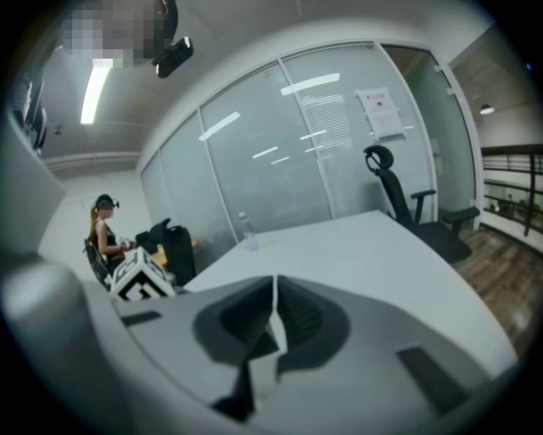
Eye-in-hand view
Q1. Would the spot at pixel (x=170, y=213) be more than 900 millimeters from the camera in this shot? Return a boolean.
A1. true

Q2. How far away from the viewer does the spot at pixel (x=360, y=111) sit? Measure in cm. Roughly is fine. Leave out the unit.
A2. 78

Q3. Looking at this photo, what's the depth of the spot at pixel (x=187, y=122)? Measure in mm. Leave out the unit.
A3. 1281

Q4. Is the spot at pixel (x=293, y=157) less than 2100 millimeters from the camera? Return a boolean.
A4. true

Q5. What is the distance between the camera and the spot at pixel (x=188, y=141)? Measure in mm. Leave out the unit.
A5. 1341

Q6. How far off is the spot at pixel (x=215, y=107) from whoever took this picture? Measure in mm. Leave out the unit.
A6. 1129

